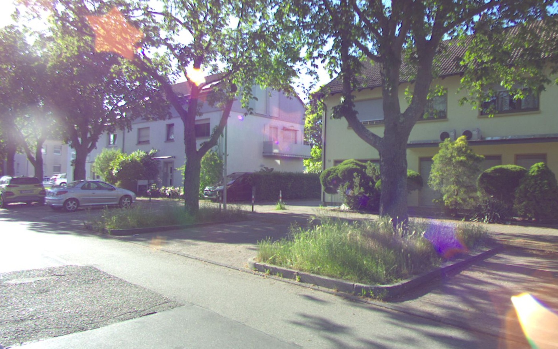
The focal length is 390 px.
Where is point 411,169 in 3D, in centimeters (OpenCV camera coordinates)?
(619, -25, 1785)

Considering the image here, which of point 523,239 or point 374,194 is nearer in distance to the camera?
point 523,239

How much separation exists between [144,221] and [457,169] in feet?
36.0

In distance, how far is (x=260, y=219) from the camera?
15318 millimetres

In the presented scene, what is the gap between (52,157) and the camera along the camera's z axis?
63.4m

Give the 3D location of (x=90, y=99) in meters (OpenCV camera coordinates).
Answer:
(-8.86, -3.46, 19.40)

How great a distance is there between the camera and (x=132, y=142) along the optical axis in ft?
117

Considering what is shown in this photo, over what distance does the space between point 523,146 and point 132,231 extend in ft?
46.5

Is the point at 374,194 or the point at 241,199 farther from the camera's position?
the point at 241,199

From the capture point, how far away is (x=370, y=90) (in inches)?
743

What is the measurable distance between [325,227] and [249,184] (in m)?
13.2

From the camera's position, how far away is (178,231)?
12281mm

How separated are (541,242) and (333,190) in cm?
964

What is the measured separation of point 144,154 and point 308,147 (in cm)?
1431

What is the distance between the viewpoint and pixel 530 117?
14.5 m

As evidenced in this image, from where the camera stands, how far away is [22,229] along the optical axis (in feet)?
41.2

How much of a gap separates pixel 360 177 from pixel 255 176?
30.9 ft

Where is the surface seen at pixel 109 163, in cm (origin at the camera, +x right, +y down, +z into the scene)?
(-1423, -92, 3463)

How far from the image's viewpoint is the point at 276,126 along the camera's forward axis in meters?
31.0

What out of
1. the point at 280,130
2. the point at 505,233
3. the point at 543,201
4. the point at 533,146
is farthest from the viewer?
the point at 280,130

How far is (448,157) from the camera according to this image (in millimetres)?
13913

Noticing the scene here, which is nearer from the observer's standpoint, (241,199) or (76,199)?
(76,199)

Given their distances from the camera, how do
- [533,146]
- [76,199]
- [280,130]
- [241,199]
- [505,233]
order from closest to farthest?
[505,233] → [533,146] → [76,199] → [241,199] → [280,130]
